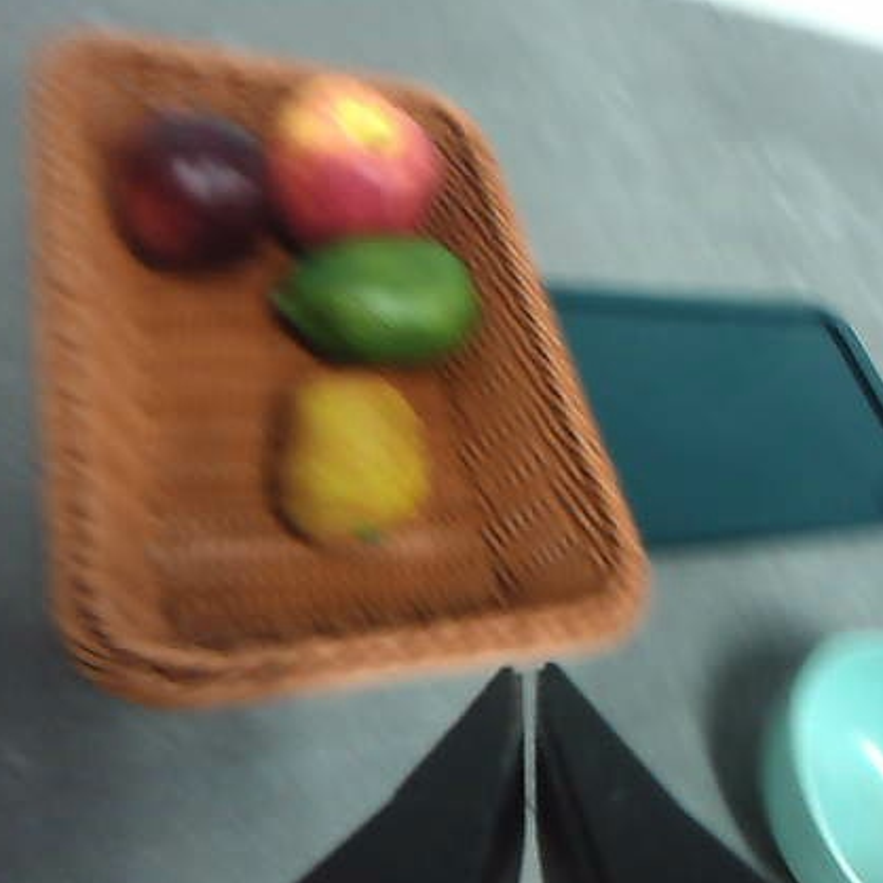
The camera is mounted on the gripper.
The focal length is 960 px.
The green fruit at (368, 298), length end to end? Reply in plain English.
My estimate is 3.3 in.

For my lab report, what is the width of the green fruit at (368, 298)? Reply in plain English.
2.0 in or so.

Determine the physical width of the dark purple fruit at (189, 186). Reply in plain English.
That'd be about 2.3 in.

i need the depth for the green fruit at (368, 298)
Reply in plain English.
That's 15.0 in.

